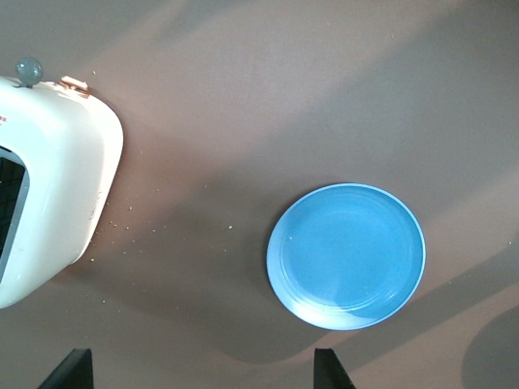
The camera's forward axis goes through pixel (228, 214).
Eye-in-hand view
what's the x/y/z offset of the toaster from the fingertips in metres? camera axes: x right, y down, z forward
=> (-0.148, -0.125, 0.158)
